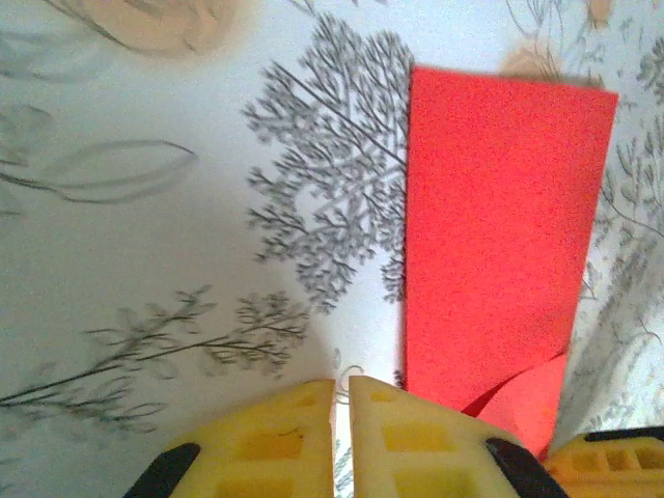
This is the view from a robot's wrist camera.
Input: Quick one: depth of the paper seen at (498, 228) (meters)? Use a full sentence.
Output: From where the picture was taken, the paper seen at (498, 228) is about 0.122 m away.
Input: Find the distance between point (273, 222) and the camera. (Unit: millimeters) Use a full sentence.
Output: Seen from the camera, point (273, 222) lies at a depth of 77 mm.
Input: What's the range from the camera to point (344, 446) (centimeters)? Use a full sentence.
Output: From the lens, point (344, 446) is about 8.7 cm away.
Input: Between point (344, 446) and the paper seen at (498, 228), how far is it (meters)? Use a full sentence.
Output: The actual distance between the paper seen at (498, 228) and point (344, 446) is close to 0.076 m.
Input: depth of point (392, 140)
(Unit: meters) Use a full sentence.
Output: In this image, the depth of point (392, 140) is roughly 0.091 m.
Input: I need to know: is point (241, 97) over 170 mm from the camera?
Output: no
